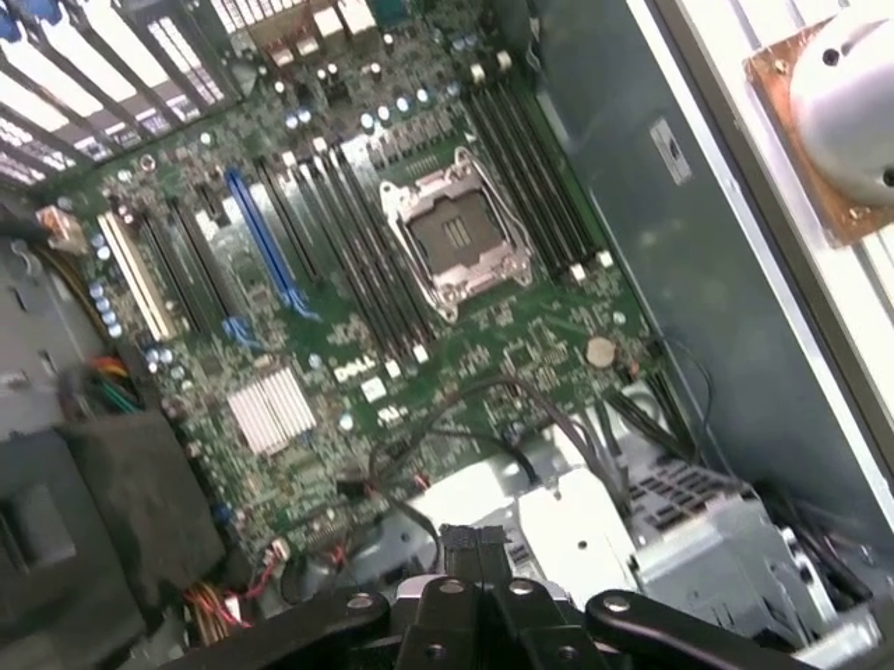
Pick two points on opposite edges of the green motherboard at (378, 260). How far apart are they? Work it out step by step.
Real size ≈ 30.8 cm
Opposite edges: (153, 375), (566, 165)
Size in pixels = √((566 - 153)² + (375 - 165)²) = 463 px
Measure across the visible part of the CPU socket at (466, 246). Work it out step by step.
Real size ≈ 8.6 cm
Opposite edges: (430, 174), (487, 289)
Size in pixels = √((487 - 430)² + (289 - 174)²) = 128 px
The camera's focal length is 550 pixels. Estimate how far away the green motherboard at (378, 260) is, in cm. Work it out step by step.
Depth = focal length · real size / size in pixels = 550 · 30.8 / 463 = 36.6 cm
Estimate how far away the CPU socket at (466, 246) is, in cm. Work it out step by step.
Depth = focal length · real size / size in pixels = 550 · 8.6 / 128 = 37.0 cm
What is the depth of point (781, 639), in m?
0.28
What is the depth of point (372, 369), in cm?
36.3
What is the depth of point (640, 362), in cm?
37.4
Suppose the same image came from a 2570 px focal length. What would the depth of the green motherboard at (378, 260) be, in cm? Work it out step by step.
Depth = focal length · real size / size in pixels = 2570 · 30.8 / 463 = 171.0 cm
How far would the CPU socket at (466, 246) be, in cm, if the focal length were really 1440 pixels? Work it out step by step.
Depth = focal length · real size / size in pixels = 1440 · 8.6 / 128 = 96.8 cm
